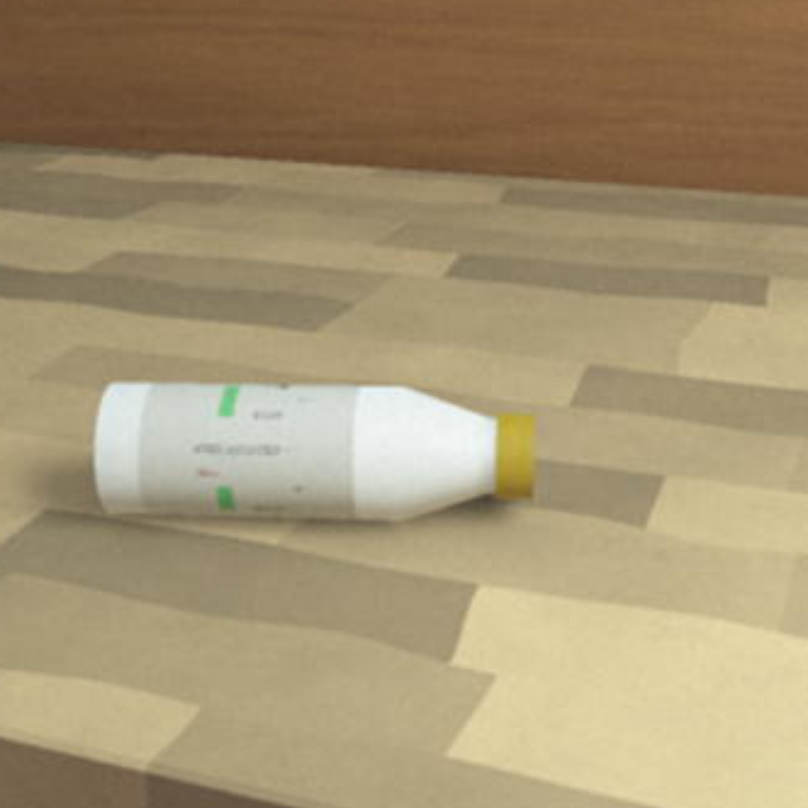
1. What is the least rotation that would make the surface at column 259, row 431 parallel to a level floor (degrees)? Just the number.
49
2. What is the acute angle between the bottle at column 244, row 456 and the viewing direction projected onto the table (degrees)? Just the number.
85
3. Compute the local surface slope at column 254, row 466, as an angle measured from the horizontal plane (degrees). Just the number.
79
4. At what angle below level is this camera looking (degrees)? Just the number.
22
